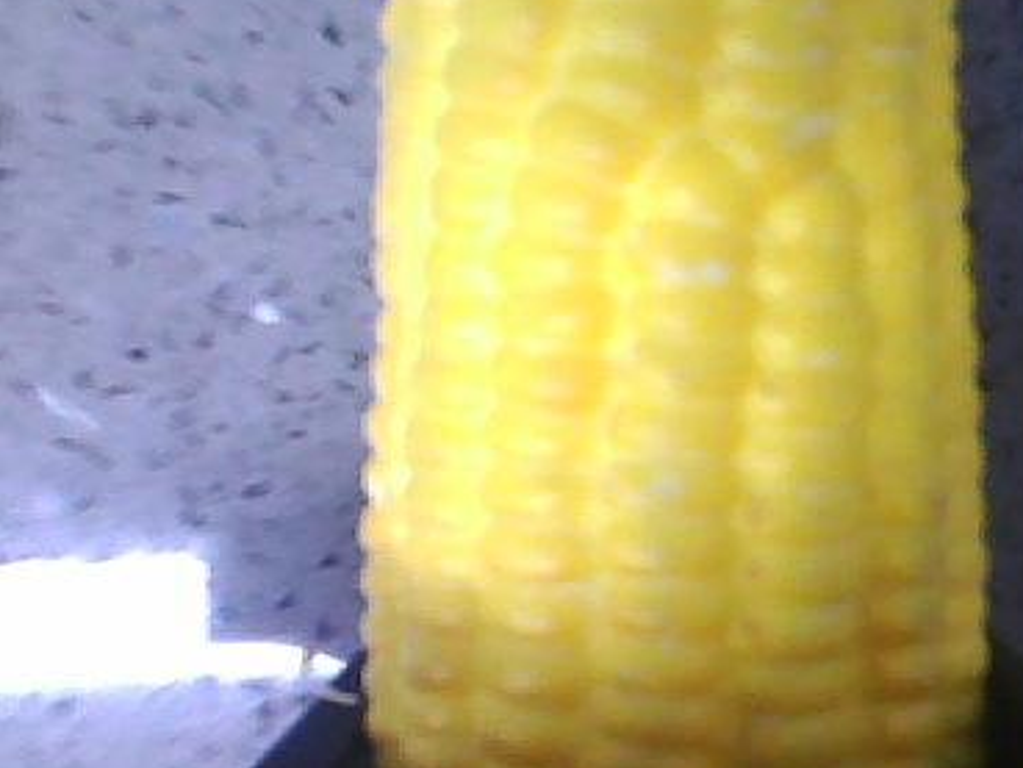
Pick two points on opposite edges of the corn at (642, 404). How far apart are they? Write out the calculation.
True span ~ 4.3 cm
Opposite edges: (375, 404), (977, 404)
Span in pixels = 977 - 375 = 602 px
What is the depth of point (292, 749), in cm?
9.5
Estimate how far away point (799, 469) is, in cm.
8.6
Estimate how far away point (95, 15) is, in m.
0.140
